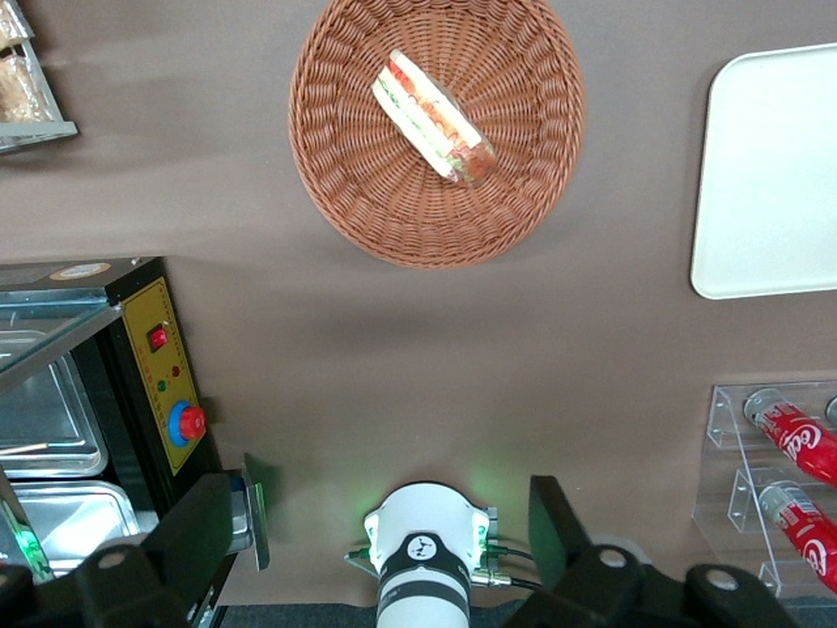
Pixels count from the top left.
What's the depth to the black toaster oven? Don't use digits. Fifty-eight centimetres.
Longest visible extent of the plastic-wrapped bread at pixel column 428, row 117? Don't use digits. Fourteen centimetres.
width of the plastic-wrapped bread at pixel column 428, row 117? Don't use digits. Five centimetres.
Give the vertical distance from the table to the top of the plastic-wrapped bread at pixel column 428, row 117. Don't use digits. Thirteen centimetres.
